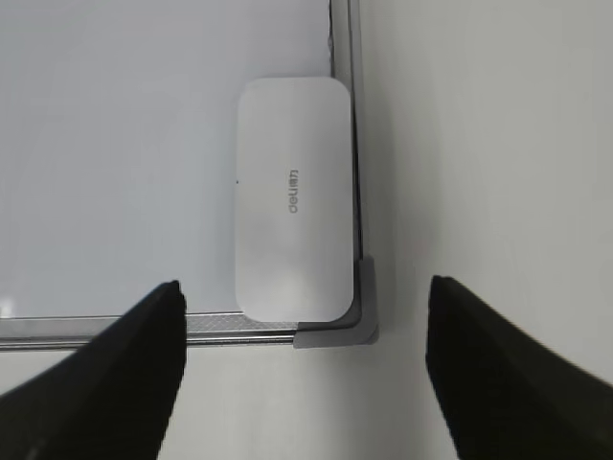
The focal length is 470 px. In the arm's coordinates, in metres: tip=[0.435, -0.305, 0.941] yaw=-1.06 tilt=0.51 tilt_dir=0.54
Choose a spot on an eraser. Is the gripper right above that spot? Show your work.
Eraser: pixel (292, 196)
Spot straight below the gripper: (303, 281)
Error right in the picture ≈ -0.005 m
Error up in the picture ≈ 0.044 m
Picture right, in the arm's axes = (cos(yaw), sin(yaw)) = (cos(-1.06), sin(-1.06)) = (0.489, -0.872)
Picture up, in the arm's axes = (-sin(yaw), cos(yaw)) = (0.872, 0.489)
Move = error right × picture right + error up × picture up = -0.005 × (0.489, -0.872) + 0.044 × (0.872, 0.489) = (0.036, 0.026) m
New position = tip + move = (0.435, -0.305) + (0.036, 0.026) = (0.471, -0.279) m
Length of the move = √(0.036² + 0.026²) = 0.044 m
Lined up (within 0.02 m)? 0.044 ≥ 0.02, so no
